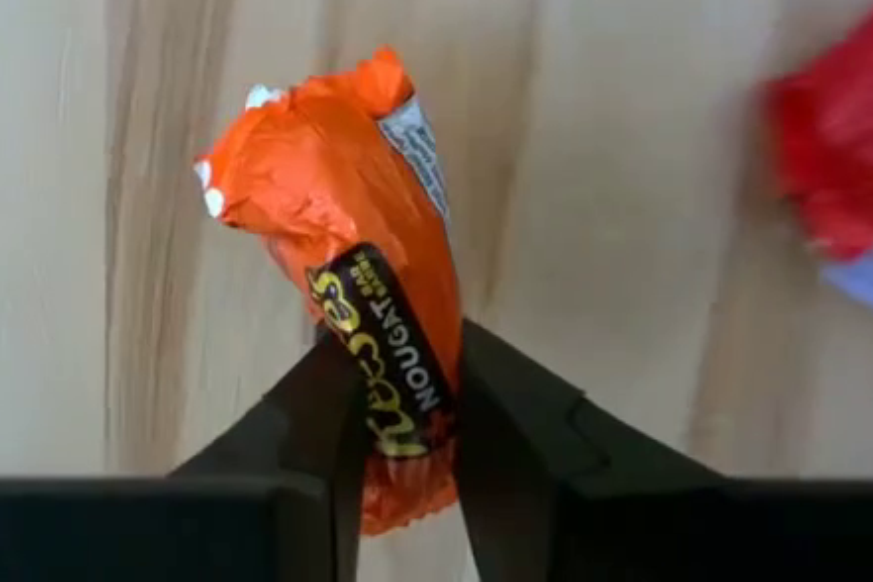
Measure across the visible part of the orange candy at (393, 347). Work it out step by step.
True span: about 6.6 cm
Edge pixels: (285, 87), (456, 499)
Span in the image = sqrt((456 - 285)^2 + (499 - 87)^2) = 446 px
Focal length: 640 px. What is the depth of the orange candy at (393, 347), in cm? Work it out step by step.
Distance = focal length * true span / span in the image = 640 * 6.6 / 446 = 9.5 cm
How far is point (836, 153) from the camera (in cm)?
11.5
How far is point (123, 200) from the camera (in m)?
0.139
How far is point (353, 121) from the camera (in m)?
0.094
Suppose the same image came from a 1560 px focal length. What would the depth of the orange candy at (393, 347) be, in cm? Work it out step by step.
Distance = focal length * true span / span in the image = 1560 * 6.6 / 446 = 23.1 cm
